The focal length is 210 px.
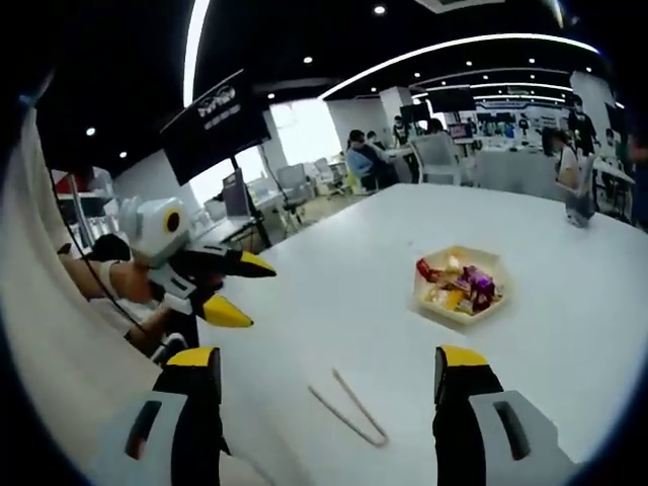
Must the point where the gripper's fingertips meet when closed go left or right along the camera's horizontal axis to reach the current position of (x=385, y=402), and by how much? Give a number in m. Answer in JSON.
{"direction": "right", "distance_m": 0.065}

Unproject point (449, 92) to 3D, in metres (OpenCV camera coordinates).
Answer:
(1.502, -1.959, 1.788)

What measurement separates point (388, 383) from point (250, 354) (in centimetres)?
26.3

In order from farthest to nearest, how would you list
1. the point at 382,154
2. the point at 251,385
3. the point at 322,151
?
the point at 322,151 > the point at 382,154 > the point at 251,385

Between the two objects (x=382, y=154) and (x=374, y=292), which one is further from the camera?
(x=382, y=154)

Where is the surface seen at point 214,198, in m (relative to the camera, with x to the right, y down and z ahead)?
(-1.617, -0.739, 2.691)

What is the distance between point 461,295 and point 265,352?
37.5 cm

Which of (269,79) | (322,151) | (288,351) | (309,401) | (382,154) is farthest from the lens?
(322,151)

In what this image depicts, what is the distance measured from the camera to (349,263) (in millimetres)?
568

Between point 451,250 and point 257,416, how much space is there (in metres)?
0.494

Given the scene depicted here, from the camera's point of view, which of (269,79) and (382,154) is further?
(269,79)

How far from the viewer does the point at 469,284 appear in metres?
0.325

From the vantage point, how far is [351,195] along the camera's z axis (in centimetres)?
430.2

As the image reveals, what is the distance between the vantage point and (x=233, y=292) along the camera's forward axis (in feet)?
2.002

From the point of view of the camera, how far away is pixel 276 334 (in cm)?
40.3

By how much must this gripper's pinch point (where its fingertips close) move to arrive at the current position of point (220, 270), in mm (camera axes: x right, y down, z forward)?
(-142, -31, 110)

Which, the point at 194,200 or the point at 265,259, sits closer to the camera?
the point at 265,259

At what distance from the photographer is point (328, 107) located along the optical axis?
485.8 centimetres

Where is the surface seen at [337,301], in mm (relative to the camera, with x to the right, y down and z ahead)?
(21, 107, 448)

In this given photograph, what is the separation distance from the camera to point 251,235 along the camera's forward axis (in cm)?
386.1

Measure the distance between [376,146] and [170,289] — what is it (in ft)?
10.755

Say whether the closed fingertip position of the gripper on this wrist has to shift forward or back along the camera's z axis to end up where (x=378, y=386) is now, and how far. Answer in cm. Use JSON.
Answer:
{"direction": "forward", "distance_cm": 12.5}

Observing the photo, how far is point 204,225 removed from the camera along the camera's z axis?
88.58 inches

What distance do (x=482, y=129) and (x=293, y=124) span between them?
199.99 inches

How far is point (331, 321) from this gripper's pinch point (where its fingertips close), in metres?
0.284

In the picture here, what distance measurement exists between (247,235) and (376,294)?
12.659 ft

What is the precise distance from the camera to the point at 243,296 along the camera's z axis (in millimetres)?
573
